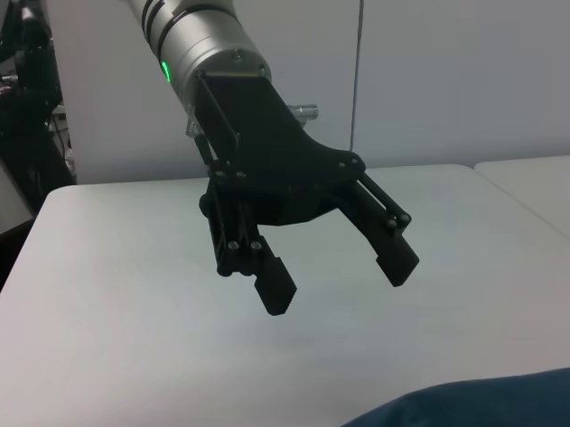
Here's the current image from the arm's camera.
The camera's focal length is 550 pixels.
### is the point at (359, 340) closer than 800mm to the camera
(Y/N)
Y

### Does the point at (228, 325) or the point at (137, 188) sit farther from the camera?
the point at (137, 188)

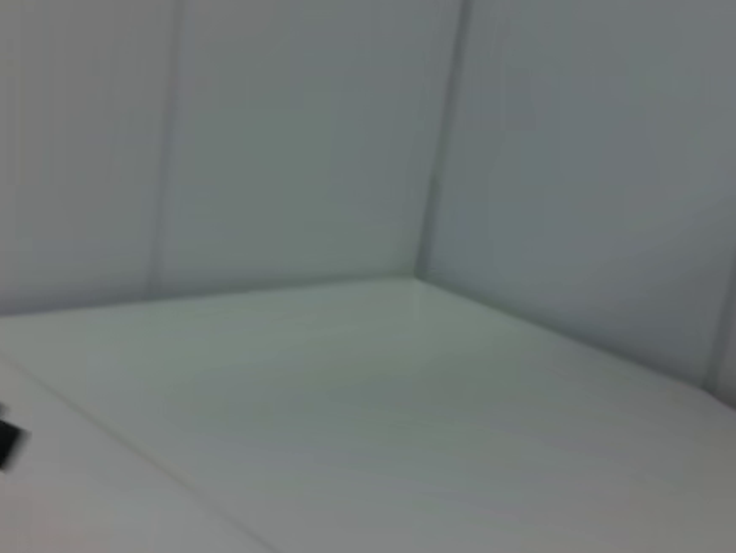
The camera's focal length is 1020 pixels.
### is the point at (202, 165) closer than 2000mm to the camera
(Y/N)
Y

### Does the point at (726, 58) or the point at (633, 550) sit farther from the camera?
the point at (726, 58)

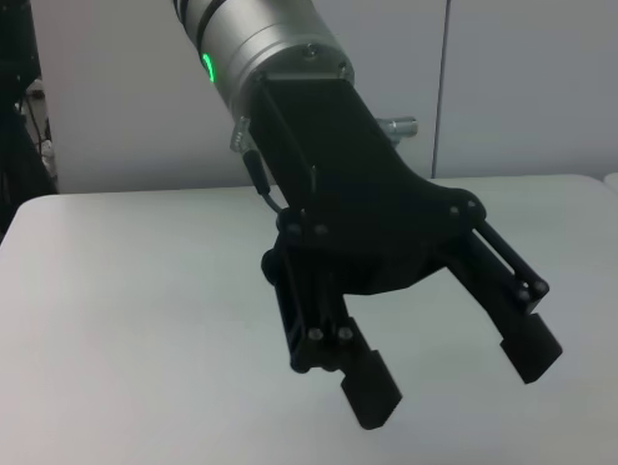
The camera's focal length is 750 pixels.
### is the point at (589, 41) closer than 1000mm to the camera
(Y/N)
Y

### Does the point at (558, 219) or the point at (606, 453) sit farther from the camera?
the point at (558, 219)

